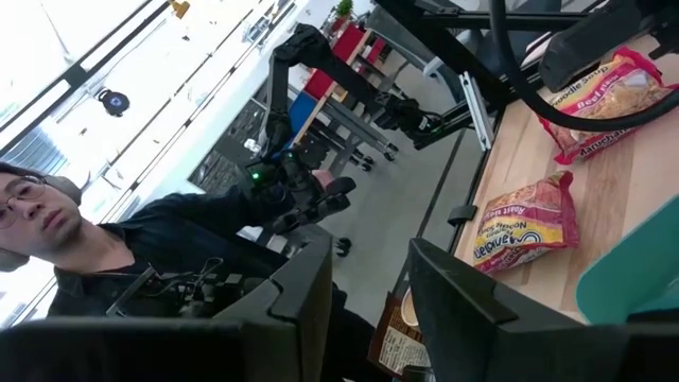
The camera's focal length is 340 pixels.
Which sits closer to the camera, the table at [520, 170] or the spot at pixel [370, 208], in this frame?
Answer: the table at [520, 170]
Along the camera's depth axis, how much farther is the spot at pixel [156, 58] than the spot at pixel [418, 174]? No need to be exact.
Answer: 0.7 metres
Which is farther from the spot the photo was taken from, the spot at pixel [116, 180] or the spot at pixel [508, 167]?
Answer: the spot at pixel [116, 180]
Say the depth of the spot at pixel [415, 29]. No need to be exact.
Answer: 0.6 metres
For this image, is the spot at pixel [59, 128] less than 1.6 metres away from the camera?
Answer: no
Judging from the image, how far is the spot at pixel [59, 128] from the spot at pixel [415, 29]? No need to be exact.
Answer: 3.8 metres
